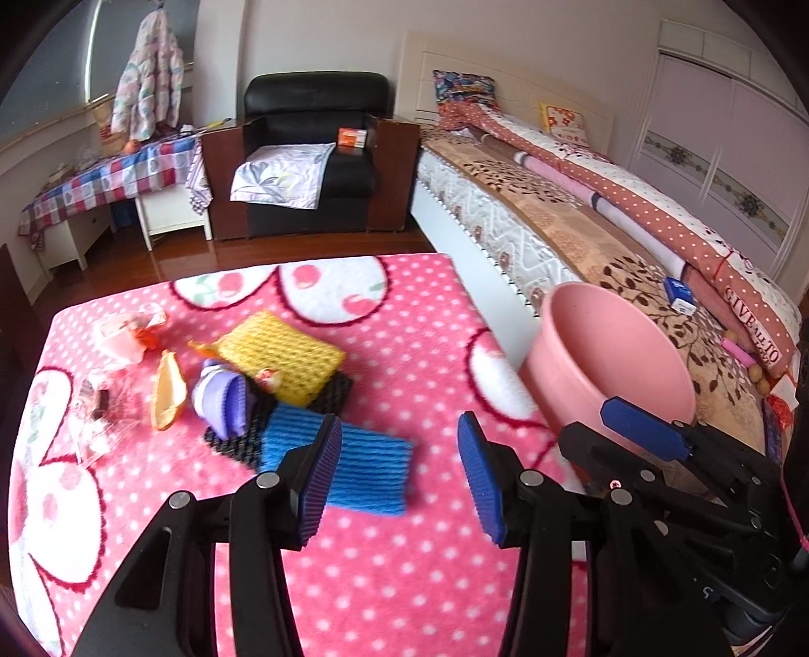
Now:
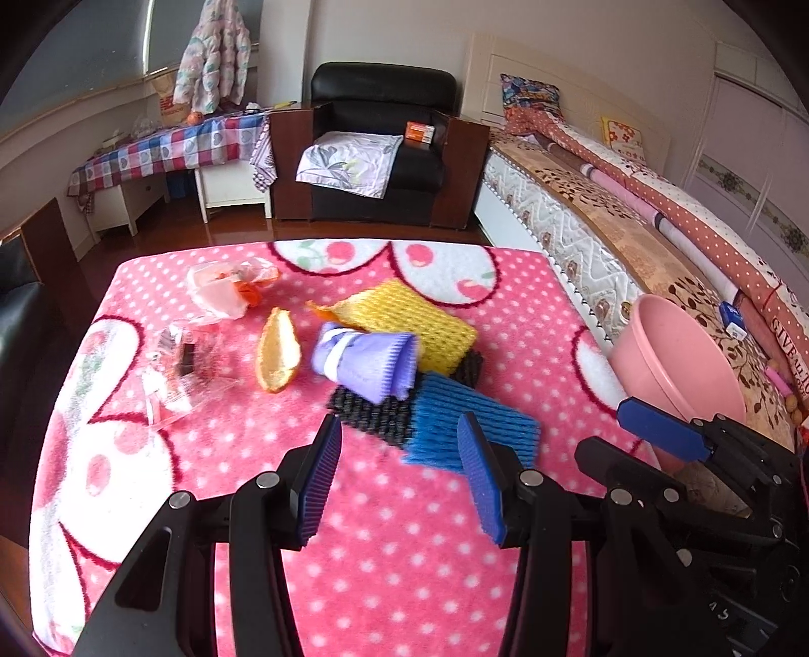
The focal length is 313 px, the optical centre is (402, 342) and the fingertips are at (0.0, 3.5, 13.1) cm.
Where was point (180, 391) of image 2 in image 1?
[97, 433]
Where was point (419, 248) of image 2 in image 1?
[307, 269]
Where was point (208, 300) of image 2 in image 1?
[112, 349]
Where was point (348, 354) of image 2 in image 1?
[205, 393]
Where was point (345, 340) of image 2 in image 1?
[207, 380]
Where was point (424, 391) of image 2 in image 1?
[271, 424]
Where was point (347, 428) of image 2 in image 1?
[225, 458]
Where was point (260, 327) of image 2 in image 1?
[157, 369]
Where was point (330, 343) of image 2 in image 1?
[202, 382]
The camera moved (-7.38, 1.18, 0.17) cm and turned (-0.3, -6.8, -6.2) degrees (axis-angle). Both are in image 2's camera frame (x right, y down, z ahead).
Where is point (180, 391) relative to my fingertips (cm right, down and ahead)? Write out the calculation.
Match in image 1: (97, 433)
Lens distortion: too large to triangulate
Depth by eye ≈ 18.1 cm
Right of the camera ≈ -15.9 cm
Down from the camera ≈ 3.5 cm
Offset = (right, down, depth) − fingertips = (-15.9, 3.5, 18.1) − (0.0, 3.5, 13.1) = (-15.9, 0.0, 5.0) cm
Between the fingers? no
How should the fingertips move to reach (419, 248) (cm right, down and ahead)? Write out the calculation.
Match in image 1: (307, 269)
Lens distortion: too large to triangulate
Depth by eye ≈ 32.4 cm
Right of the camera ≈ 1.9 cm
Down from the camera ≈ -10.0 cm
Offset = (right, down, depth) − fingertips = (1.9, -10.0, 32.4) − (0.0, 3.5, 13.1) = (1.9, -13.5, 19.3) cm
Between the fingers? no
